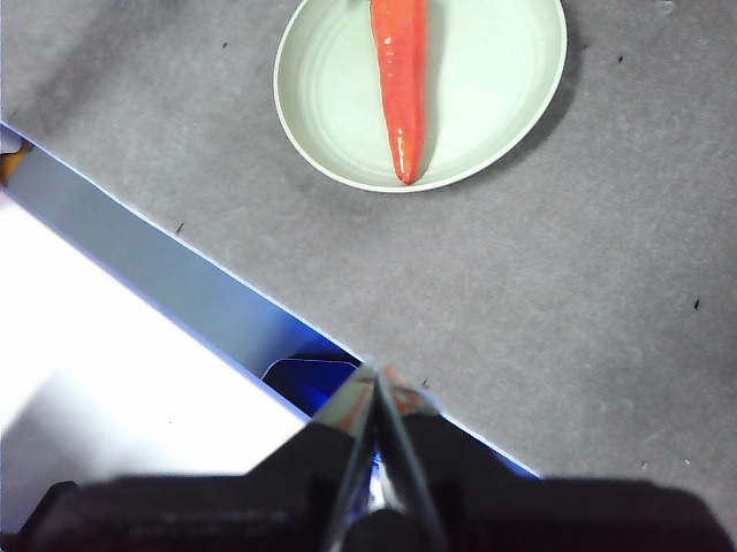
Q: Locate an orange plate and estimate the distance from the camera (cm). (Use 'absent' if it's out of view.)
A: absent
